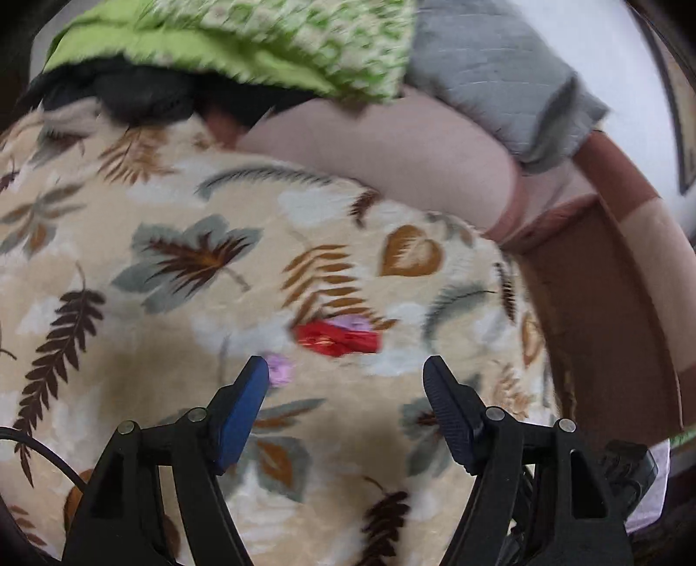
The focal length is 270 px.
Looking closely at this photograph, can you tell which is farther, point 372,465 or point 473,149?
point 473,149

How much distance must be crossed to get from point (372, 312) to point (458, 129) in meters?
0.449

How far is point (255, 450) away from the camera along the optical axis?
19.5cm

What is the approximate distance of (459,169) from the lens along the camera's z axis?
0.487 meters

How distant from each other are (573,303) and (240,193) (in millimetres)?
826

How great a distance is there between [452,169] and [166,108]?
53.6cm

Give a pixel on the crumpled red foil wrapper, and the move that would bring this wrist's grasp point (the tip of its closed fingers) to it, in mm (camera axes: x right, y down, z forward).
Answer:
(335,340), offset (-11, 15, 133)

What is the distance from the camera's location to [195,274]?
246 millimetres

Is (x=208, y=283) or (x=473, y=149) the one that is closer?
(x=208, y=283)

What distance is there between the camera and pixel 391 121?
1.341 ft

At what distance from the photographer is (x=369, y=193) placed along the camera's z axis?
0.471m

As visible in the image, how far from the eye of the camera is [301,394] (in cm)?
24.4

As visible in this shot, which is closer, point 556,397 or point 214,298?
point 214,298

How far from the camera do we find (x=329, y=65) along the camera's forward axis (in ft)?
0.963

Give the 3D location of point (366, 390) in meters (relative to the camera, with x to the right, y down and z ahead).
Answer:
(0.021, 0.110, 0.278)

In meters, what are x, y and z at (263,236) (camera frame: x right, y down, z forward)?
(-0.100, -0.065, 0.310)

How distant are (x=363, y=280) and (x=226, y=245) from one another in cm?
17.9

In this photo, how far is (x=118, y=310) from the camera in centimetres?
18.7
